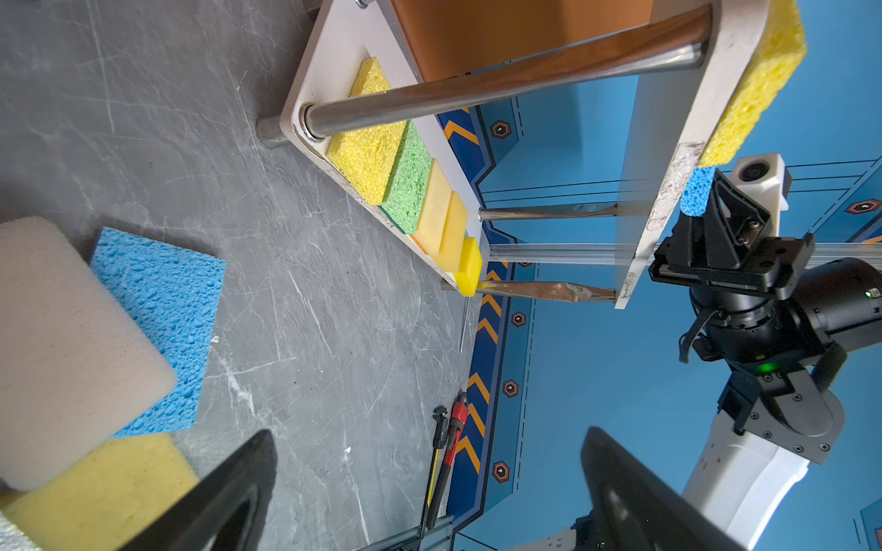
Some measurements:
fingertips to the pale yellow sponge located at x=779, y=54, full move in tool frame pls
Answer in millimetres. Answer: Move 157 millimetres to the right, 106 millimetres up and 99 millimetres forward.
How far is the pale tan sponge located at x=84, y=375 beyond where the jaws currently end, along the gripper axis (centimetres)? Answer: Close to 6.4 centimetres.
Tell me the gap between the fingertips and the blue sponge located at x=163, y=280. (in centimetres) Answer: roughly 23.0 centimetres
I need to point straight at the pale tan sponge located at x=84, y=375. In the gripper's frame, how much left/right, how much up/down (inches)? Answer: The sideways and vertical offset from the gripper's axis to the pale tan sponge located at x=84, y=375 is 7.2 inches to the left and 1.3 inches down.
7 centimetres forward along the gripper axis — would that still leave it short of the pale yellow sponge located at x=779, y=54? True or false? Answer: True
